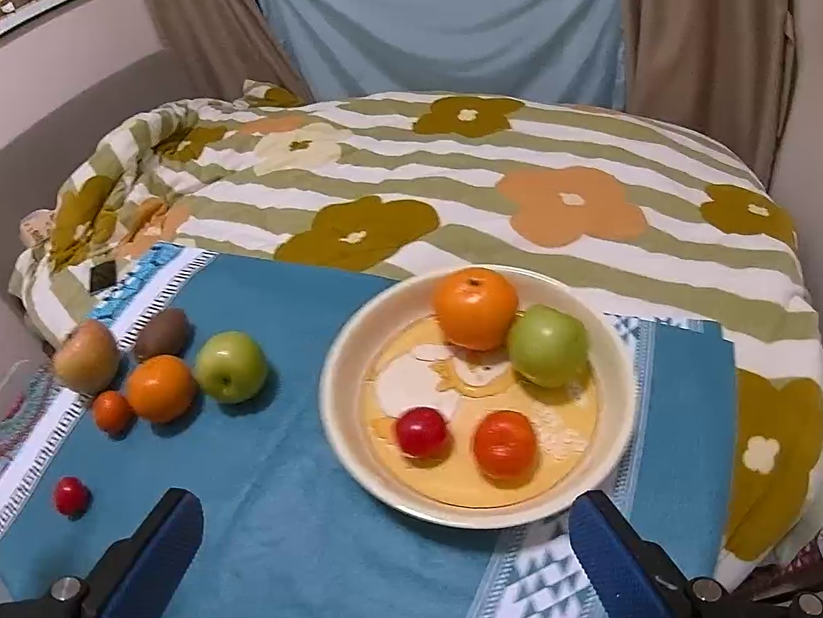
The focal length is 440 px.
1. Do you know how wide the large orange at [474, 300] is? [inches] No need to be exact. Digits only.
2
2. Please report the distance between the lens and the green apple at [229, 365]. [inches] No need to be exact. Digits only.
12
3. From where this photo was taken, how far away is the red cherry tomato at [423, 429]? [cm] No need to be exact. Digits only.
25
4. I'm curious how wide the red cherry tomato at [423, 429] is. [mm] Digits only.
31
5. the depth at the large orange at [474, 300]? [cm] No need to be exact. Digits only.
28
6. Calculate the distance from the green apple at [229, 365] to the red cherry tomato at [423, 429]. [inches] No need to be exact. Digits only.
6
